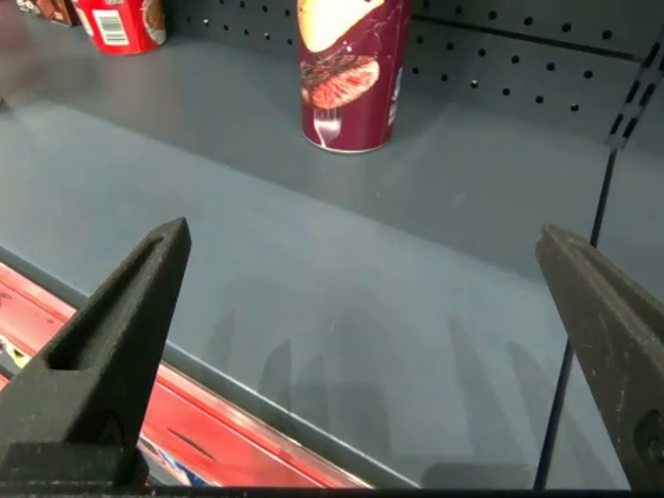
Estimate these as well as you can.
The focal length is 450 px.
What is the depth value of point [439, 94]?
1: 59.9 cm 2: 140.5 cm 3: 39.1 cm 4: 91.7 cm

3: 39.1 cm

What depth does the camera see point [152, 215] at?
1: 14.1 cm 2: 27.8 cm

2: 27.8 cm

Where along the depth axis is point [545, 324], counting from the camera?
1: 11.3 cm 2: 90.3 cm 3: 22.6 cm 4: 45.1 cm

3: 22.6 cm

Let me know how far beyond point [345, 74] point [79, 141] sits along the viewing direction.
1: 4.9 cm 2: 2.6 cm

1: 4.9 cm

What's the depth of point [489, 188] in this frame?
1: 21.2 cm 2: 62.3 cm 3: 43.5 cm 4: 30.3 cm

4: 30.3 cm

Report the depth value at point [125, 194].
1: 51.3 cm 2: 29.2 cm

2: 29.2 cm

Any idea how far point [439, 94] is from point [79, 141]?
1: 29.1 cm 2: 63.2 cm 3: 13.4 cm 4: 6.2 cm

1: 29.1 cm

